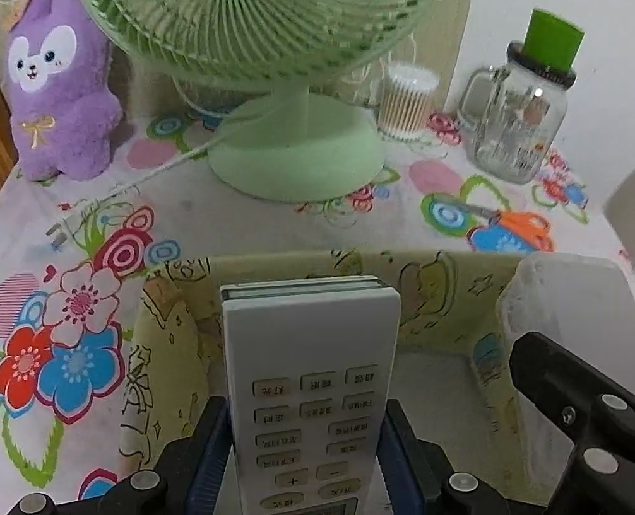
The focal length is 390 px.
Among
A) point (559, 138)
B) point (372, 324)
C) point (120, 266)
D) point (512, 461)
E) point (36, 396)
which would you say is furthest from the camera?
point (559, 138)

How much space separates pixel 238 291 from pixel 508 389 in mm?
170

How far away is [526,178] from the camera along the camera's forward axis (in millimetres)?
372

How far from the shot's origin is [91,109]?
309 mm

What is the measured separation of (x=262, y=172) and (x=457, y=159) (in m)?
0.211

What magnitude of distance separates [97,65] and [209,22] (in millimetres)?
197

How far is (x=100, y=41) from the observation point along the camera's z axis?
0.927 feet

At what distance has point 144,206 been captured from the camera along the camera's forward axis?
1.058 ft

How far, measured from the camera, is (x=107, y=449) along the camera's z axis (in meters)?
0.192

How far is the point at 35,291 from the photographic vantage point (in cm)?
26.0

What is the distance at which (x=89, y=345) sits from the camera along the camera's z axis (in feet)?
0.773

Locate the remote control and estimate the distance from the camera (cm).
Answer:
(310,408), 9.4 cm

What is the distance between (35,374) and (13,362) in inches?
1.08

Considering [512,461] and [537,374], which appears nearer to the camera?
[537,374]

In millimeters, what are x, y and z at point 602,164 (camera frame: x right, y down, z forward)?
(518, -188, 555)

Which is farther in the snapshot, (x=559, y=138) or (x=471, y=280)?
(x=559, y=138)

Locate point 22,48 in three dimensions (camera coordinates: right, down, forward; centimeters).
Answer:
(-27.9, -21.8, 25.5)

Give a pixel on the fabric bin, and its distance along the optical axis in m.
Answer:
(176, 320), 0.169 m

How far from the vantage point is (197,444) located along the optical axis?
86mm
